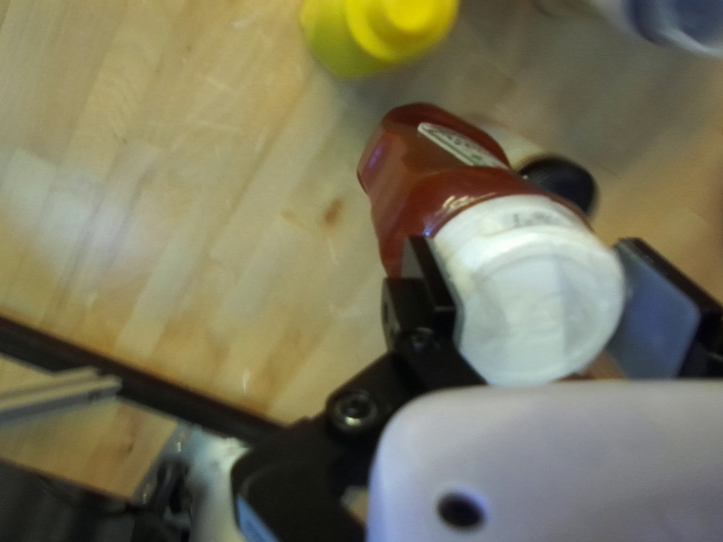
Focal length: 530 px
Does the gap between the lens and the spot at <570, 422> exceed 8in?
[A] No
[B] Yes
A
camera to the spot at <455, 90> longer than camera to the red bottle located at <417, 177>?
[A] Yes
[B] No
A
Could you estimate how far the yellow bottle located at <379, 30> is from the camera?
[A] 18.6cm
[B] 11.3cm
A
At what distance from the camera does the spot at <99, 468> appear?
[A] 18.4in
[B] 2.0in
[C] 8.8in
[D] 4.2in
A
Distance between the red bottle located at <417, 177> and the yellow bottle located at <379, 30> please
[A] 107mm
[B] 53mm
B
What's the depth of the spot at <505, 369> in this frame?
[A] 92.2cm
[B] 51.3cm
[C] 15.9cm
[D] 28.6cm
C
